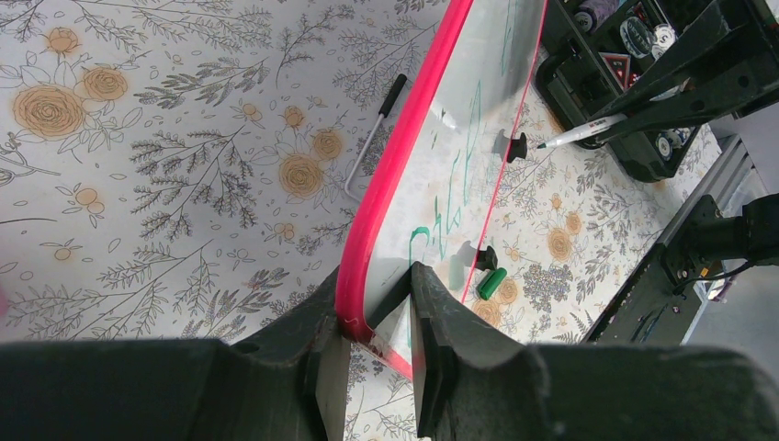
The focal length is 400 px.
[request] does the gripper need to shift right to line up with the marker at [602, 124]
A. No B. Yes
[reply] B
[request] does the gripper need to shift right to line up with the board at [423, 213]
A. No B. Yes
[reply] B
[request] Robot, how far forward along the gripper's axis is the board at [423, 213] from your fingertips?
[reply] 10 mm
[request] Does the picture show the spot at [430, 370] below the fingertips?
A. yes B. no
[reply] A
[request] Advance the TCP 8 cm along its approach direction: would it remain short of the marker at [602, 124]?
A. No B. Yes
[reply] B
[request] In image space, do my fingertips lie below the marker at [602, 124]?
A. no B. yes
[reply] B
